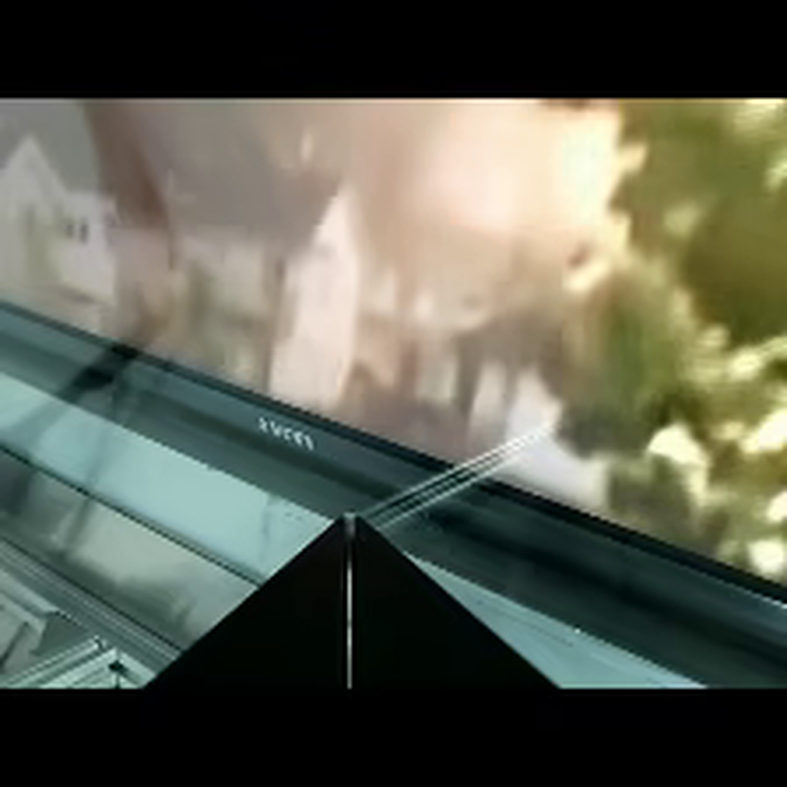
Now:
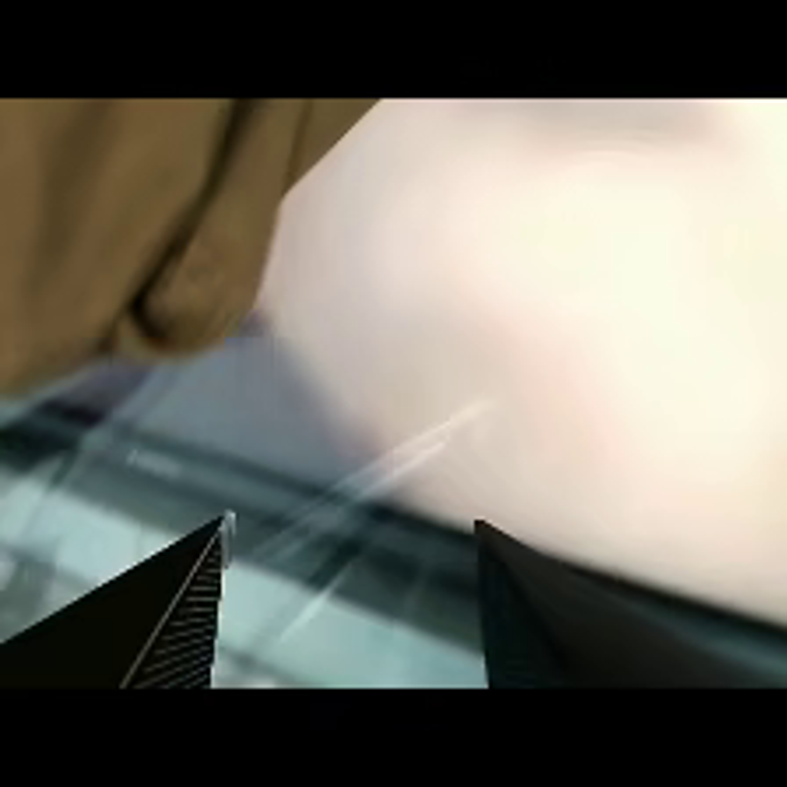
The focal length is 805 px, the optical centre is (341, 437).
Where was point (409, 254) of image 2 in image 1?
[610, 239]
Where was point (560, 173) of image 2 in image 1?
out of view
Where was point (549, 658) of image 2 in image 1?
on the gripper
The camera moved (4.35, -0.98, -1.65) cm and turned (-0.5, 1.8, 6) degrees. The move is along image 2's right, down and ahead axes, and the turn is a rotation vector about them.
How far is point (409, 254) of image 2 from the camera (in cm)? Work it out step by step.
In image 1: (610, 239)
Lens distortion: small
Without the rotation = (610, 239) rotated by (0.5, -1.8, -6) degrees = (561, 208)
Disparity in x = 561 - 409 = 152 px
Pixels from centre = 561 - 341 = 220 px
Depth = (focal length * move right - pixels from centre * move ahead) / disparity = (805 * 4.35 - 220 * (-1.65)) / 152 = (3501.75 - (-363)) / 152 = 3864.75 / 152 = 25.4 cm
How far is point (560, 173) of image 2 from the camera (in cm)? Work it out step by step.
In image 1: out of view, so can't triangulate
Depth ~ 22.2 cm
